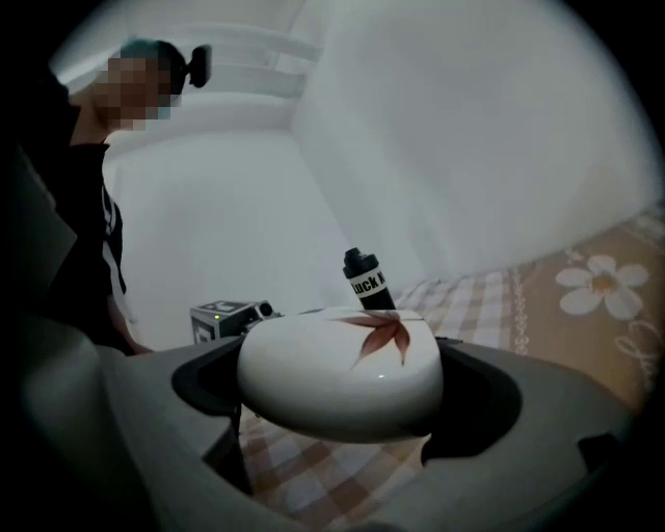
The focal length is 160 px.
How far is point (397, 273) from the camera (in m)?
0.591
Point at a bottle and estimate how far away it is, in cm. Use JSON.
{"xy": [364, 281], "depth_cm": 34.0}
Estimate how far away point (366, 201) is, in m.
0.584
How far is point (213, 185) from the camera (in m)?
0.532
